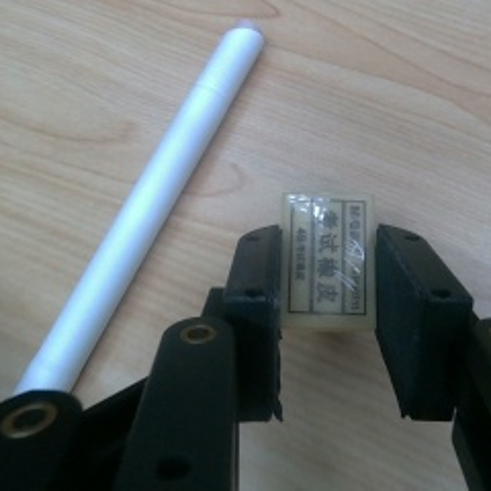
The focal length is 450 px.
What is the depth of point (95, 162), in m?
0.14
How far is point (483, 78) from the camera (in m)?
0.14
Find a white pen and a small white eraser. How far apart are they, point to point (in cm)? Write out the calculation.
White pen: at (56, 365), depth: about 11.8 cm
Small white eraser: at (328, 219), depth: about 10.5 cm
Gap across the image: about 8.0 cm
Depth gap = 11.8 - 10.5 = 1.3 cm
Distance = sqrt(gap across the image^2 + depth gap^2) = sqrt(8.0^2 + 1.3^2) = 8.1 cm
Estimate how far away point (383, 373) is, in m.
0.12
